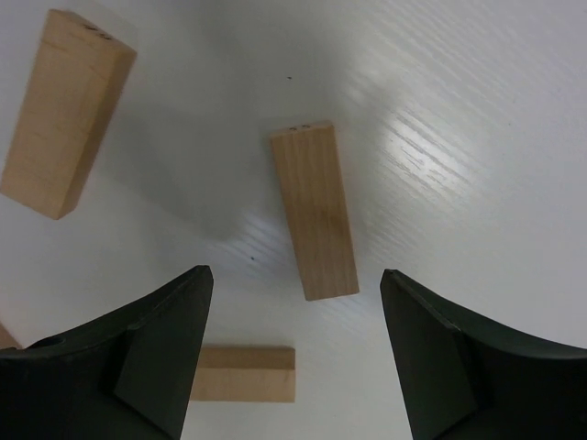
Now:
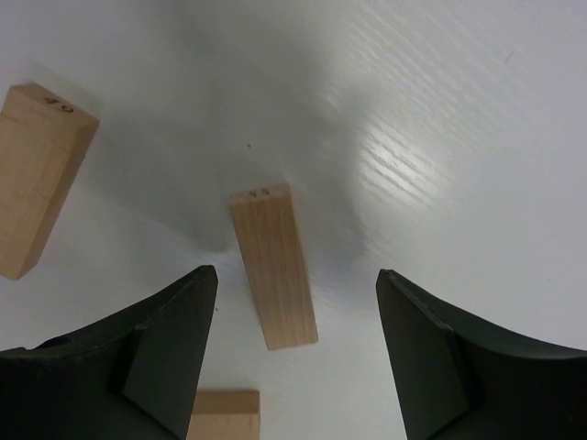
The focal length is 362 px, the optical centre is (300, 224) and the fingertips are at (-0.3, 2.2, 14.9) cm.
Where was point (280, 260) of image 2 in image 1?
[321, 201]
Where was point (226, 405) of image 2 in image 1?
[261, 361]
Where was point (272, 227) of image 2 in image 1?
[314, 163]
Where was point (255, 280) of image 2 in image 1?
[294, 222]
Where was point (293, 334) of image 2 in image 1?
[333, 284]
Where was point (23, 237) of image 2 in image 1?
[63, 174]
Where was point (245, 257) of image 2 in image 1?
[284, 195]
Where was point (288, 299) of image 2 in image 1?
[328, 245]
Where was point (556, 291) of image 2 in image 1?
out of view
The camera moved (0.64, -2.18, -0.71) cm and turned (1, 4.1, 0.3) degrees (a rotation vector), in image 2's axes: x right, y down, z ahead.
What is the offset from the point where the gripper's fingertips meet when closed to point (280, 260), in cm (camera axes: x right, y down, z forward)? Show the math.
Match in image 1: (321, 201)
Lens distortion: small
With the camera's turn undone = (321, 201) rotated by (-1, -4.1, -0.3) degrees = (295, 207)
Shift in y = 207 - 260 = -53 px
Pixels from centre = 207 - 224 = -17 px
Depth = (focal length * move down - pixels from centre * move ahead) / shift = (362 * (-2.18) - (-17) * (-0.71)) / (-53) = (-789.16 - 12.07) / (-53) = -801.23 / (-53) = 15.1 cm
Right of the camera = (x - centre x) * depth / focal length = (280 - 300) * 15.1 / 362 = -0.8 cm
Down from the camera = (y - centre y) * depth / focal length = (260 - 224) * 15.1 / 362 = 1.5 cm
Offset = (right, down, depth) - fingertips = (-0.8, 1.5, 15.1) - (-0.3, 2.2, 14.9) = (-0.5, -0.7, 0.2) cm
Between the fingers? maybe
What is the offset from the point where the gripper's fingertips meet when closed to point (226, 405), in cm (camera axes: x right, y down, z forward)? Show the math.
Match in image 1: (261, 361)
Lens distortion: small
With the camera's turn undone = (261, 361) rotated by (-1, -4.1, -0.3) degrees = (235, 370)
Shift in y = 370 - 405 = -35 px
Pixels from centre = 370 - 224 = 146 px
Depth = (focal length * move down - pixels from centre * move ahead) / shift = (362 * (-2.18) - 146 * (-0.71)) / (-35) = (-789.16 - (-103.66)) / (-35) = -685.5 / (-35) = 19.6 cm
Right of the camera = (x - centre x) * depth / focal length = (226 - 300) * 19.6 / 362 = -4.0 cm
Down from the camera = (y - centre y) * depth / focal length = (405 - 224) * 19.6 / 362 = 9.8 cm
Offset = (right, down, depth) - fingertips = (-4.0, 9.8, 19.6) - (-0.3, 2.2, 14.9) = (-3.7, 7.6, 4.7) cm
Between the fingers? no
